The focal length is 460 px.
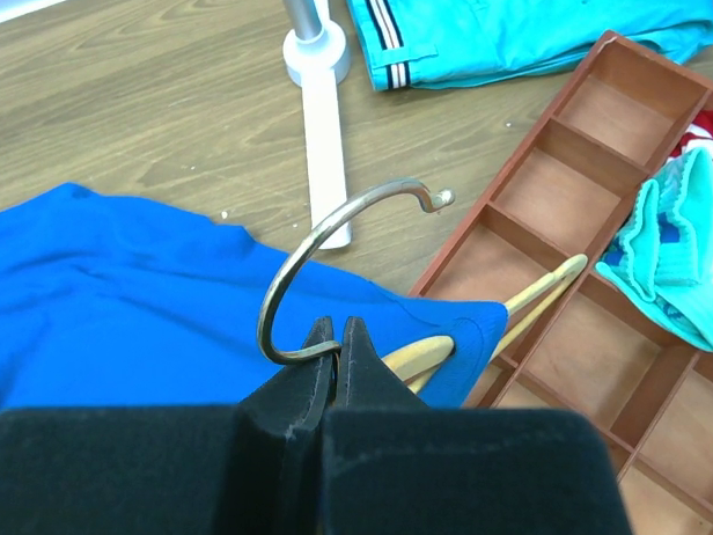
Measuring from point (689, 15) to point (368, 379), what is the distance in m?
0.432

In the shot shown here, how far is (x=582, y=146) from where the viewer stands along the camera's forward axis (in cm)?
34.0

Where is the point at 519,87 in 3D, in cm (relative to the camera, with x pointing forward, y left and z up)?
(39.7, -14.3, 15.8)

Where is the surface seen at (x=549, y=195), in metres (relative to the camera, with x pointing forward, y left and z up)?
(0.366, -0.157, 0.059)

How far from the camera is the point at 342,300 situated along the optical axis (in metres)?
0.335

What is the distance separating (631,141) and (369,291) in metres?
0.250

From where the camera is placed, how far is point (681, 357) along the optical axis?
29.7 centimetres

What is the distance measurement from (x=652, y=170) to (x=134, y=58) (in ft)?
1.553

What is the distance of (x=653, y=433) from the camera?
0.317m

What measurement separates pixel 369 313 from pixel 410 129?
0.583ft

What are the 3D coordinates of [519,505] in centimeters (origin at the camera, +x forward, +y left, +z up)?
(2.9, -1.1, -1.6)

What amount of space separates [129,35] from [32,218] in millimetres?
208

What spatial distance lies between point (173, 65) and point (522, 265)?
0.379 meters

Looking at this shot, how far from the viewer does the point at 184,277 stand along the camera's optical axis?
359mm

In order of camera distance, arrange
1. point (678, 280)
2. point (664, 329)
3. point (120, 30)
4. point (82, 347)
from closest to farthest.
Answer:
1. point (678, 280)
2. point (664, 329)
3. point (82, 347)
4. point (120, 30)

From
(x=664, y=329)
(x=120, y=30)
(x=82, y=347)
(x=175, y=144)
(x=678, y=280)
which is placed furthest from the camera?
(x=120, y=30)

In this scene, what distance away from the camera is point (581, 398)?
1.076 ft

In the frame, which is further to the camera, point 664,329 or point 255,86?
point 255,86

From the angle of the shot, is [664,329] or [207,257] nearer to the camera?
[664,329]

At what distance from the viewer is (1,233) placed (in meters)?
0.405

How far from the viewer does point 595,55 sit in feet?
1.136

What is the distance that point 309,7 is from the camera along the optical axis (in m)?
0.352
